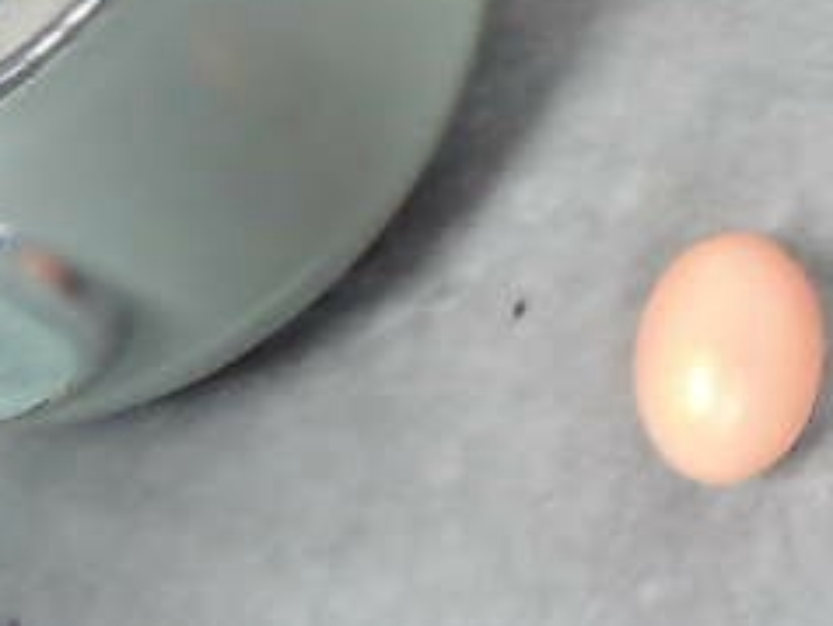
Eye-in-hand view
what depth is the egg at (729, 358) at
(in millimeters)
344 millimeters
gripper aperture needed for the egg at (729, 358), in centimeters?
4.3 centimeters
